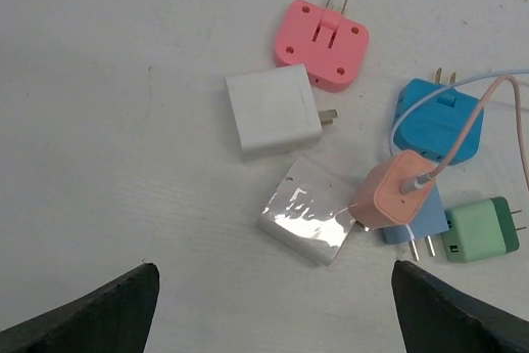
Is my end effector aligned on the plug near column 318, row 38 inside 1.3 centimetres?
no
Approach-axis distance from fingertips to the plug near column 318, row 38, please. Use centimeters.
around 20.2 centimetres
In this image, how far are the gripper's fingertips from the green charger near column 481, row 232 in centimeters?
around 18.7 centimetres
